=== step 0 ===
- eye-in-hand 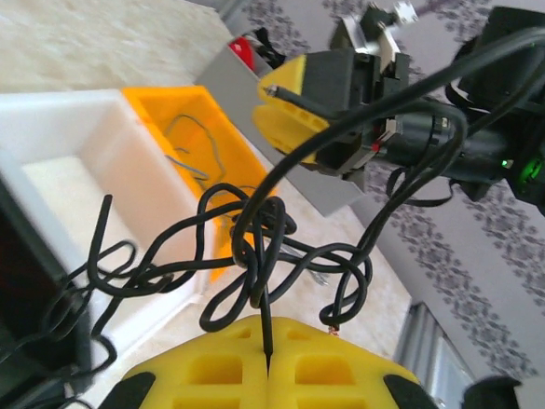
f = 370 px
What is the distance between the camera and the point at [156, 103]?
0.343 m.
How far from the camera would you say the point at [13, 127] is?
0.238 m.
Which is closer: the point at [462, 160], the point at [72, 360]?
The point at [72, 360].
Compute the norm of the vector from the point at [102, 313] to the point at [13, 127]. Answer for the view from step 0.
0.140 m.
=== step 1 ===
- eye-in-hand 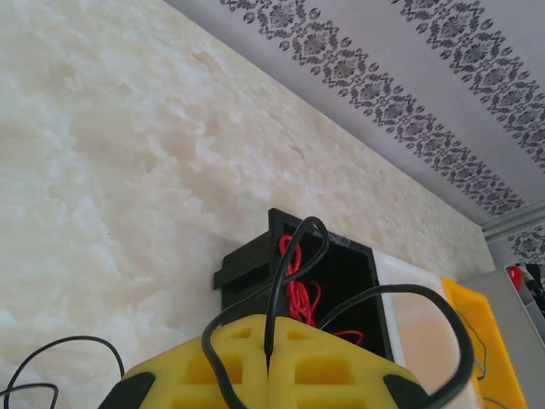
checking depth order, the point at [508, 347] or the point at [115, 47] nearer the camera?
The point at [115, 47].
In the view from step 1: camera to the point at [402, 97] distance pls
0.562 m.
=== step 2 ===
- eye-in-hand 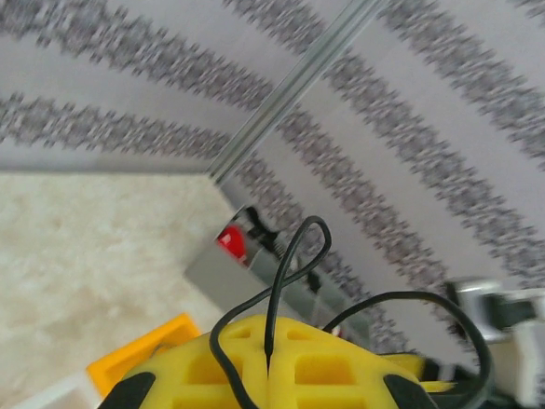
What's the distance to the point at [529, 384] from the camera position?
0.214 m.
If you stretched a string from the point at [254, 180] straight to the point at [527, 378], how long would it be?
0.605 m.
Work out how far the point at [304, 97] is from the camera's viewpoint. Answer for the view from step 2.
0.706 m.
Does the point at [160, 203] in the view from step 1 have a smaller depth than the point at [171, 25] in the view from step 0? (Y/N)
Y.
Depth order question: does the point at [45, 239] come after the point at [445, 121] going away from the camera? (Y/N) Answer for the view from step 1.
N.
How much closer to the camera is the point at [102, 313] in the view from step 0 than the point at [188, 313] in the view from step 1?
0.067 m.
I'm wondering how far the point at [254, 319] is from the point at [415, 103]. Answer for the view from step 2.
0.611 m.
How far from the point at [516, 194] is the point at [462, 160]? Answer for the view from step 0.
0.046 m.
